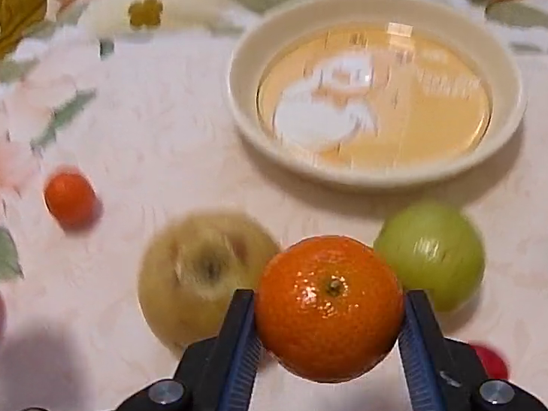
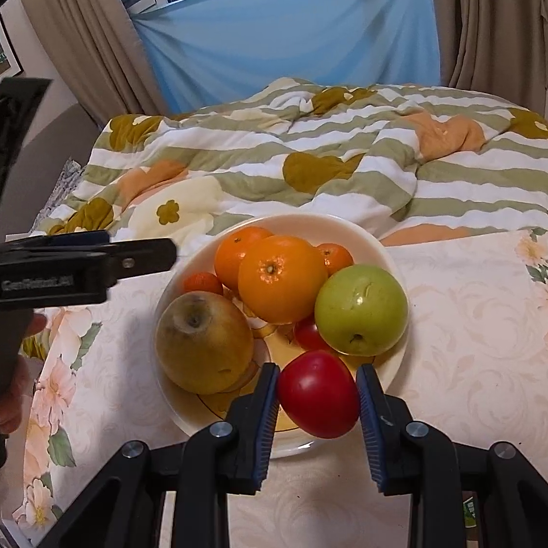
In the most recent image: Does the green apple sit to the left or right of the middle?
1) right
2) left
1
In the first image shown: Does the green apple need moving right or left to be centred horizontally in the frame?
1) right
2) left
2
